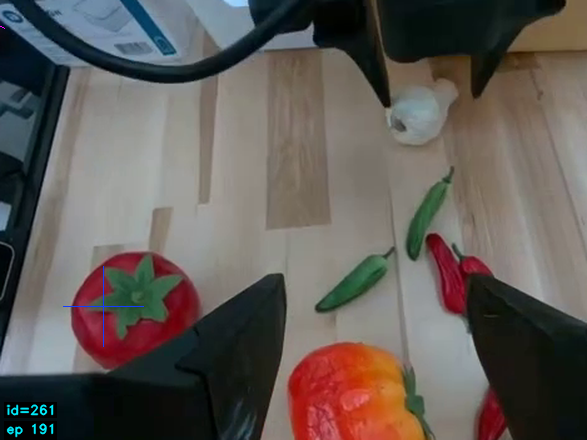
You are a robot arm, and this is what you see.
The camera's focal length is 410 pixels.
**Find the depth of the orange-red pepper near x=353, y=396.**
17.6 centimeters

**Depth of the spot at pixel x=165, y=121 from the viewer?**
35.2 centimeters

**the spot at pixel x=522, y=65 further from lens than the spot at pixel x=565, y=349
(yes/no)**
yes

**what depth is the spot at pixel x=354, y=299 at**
26.1 centimeters

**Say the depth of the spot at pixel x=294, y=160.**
31.1 centimeters

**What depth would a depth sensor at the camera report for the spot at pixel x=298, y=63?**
34.8 centimeters

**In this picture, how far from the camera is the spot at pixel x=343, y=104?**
32.2 centimeters

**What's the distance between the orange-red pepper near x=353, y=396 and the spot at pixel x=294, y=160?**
18.5 centimeters

